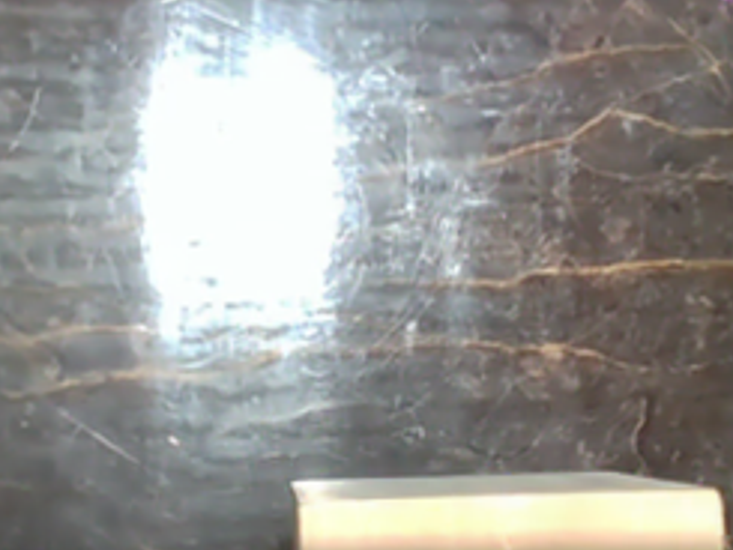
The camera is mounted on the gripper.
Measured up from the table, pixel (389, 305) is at 0.0 cm.
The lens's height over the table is 42.0 cm.
